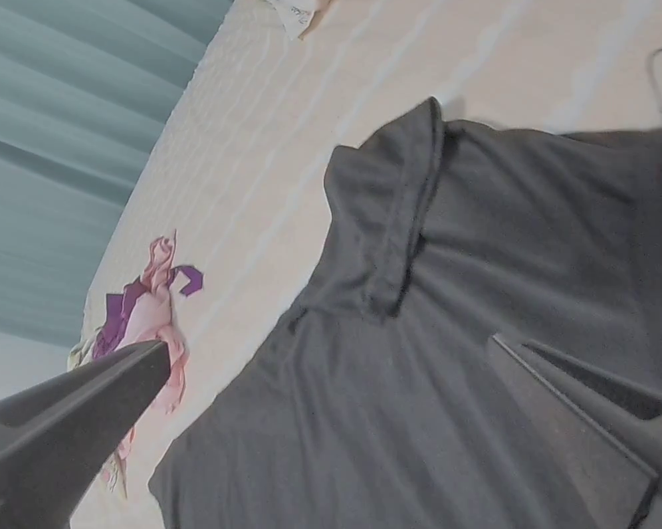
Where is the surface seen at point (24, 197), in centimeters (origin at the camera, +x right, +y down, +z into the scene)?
(-149.2, -23.3, 130.0)

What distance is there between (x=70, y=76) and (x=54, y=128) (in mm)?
263

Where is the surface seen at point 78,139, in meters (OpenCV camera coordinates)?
(-1.138, -0.497, 1.244)

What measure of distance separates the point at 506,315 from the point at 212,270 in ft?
1.189

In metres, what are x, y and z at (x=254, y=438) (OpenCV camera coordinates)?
(-0.062, 0.148, 0.284)

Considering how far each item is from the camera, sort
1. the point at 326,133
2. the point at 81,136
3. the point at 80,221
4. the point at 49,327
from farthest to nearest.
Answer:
the point at 49,327
the point at 80,221
the point at 81,136
the point at 326,133

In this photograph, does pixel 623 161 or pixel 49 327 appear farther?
pixel 49 327

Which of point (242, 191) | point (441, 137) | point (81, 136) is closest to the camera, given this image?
point (441, 137)

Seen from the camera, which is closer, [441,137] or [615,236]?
[615,236]

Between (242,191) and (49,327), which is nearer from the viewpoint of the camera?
(242,191)

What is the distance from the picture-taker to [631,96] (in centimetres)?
12.2

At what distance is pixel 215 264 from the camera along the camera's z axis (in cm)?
43.1

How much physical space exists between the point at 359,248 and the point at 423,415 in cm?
10.2

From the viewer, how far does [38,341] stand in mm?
2115

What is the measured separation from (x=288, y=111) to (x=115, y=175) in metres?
1.473

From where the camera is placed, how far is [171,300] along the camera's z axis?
0.528 m

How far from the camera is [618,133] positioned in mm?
124

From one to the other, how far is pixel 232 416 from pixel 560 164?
0.318 meters

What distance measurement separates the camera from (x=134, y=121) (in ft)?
4.215

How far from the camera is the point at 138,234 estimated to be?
2.881ft

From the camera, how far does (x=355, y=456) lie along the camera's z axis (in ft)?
0.676

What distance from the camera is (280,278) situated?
31.5cm

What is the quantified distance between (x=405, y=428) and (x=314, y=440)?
7.2 cm
